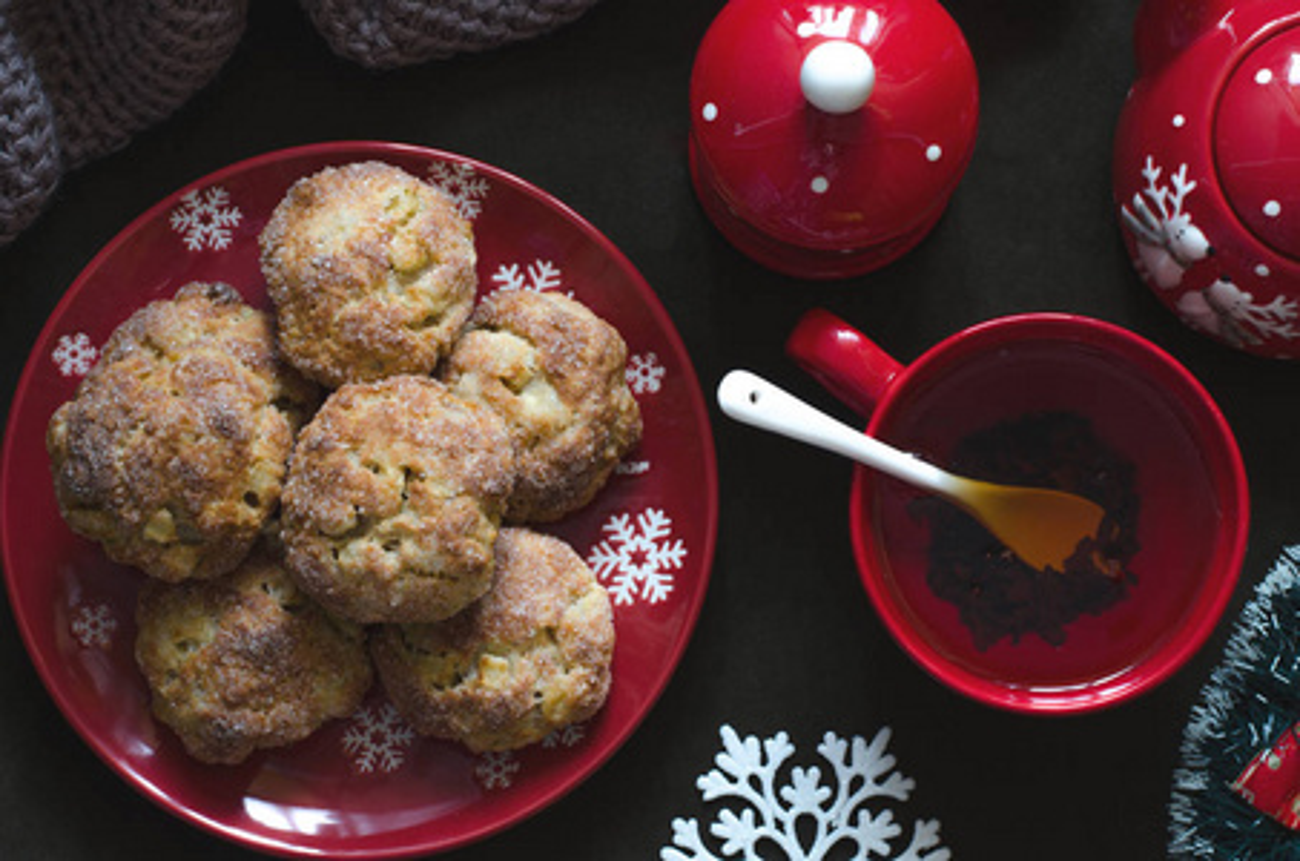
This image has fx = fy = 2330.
Please tell me the depth of the white spoon as seen from the camera. In cm, please. A rough figure will do. Digits only. Answer: 59
What's the distance to the stack of cookie from the camera position (cm)? A rough figure will do. Digits only. Answer: 55
please estimate depth for the red teacup
In cm, please. A rough figure will do. Digits only. Answer: 60
Tell me the distance from the camera to the point at (1209, 90). In cm, please. A rough figure will do. Digits only. Answer: 57
Length of the straight line joining the stack of cookie located at (354, 480) and the red teacup located at (1120, 420) (cm)? A rough figure will do. Digits only. Answer: 20
depth of the point at (678, 18)
In cm, please. A rough figure will do. Digits only. Answer: 63
